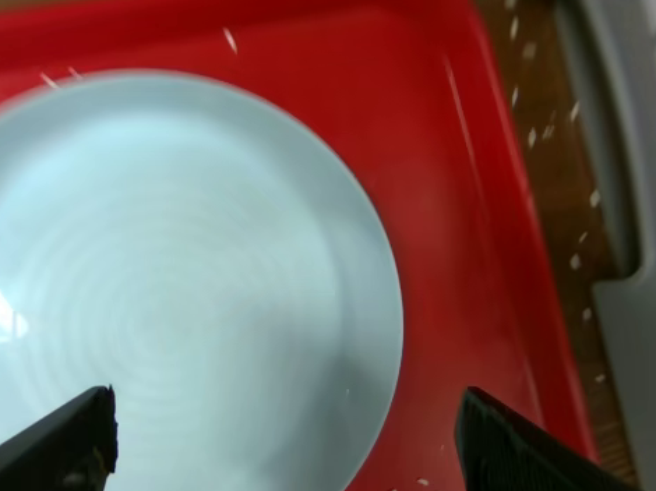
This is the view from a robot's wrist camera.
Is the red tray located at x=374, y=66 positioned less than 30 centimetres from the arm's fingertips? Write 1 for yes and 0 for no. 1
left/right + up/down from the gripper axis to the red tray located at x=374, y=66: 3.9 centimetres right, then 5.7 centimetres up
